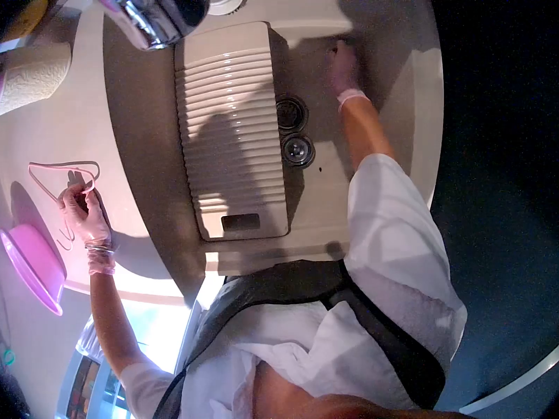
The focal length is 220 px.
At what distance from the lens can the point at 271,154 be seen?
0.391 meters

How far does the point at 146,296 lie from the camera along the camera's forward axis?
0.343m

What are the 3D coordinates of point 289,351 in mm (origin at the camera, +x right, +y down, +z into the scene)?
(8, 123, 156)

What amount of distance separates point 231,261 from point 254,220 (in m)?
0.104

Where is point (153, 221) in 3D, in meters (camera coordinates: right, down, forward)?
(-0.197, 0.018, 0.292)

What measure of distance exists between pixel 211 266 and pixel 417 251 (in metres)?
0.406

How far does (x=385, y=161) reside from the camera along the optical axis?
0.769ft

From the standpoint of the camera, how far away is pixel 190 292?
383mm

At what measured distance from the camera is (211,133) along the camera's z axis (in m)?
0.380

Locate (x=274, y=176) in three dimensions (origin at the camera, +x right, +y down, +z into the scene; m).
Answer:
(-0.010, -0.064, 0.405)

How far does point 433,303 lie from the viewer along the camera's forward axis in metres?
0.125

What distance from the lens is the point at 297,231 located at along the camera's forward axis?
1.542ft

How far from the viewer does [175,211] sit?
1.167 feet

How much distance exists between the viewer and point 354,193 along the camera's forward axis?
0.240 m
